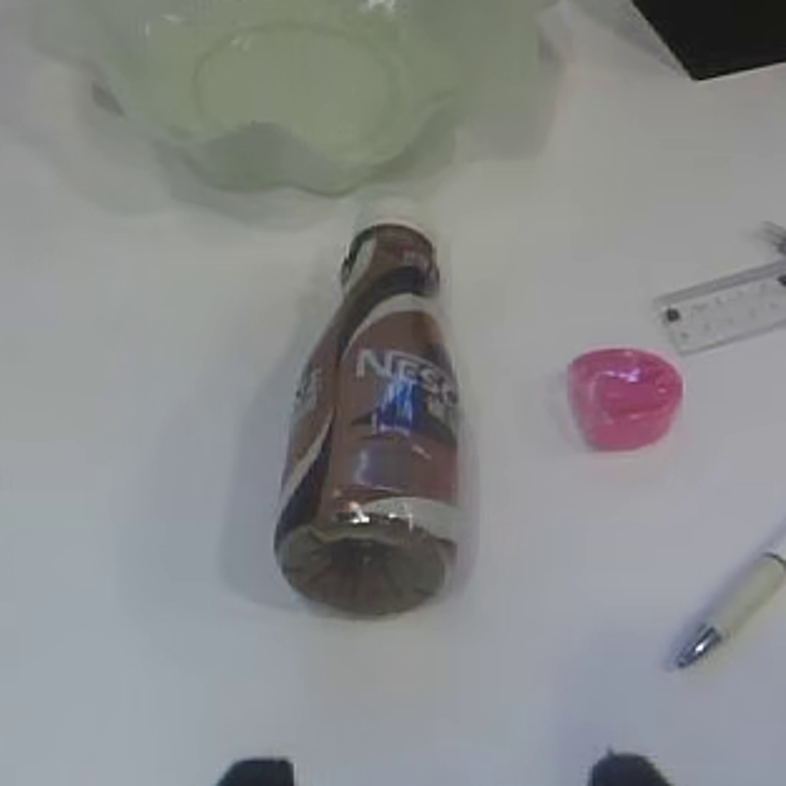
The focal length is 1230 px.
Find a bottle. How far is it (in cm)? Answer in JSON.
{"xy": [370, 526], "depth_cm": 37.2}
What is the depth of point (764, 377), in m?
0.486
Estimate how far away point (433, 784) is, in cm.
38.4
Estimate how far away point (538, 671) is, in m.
0.408
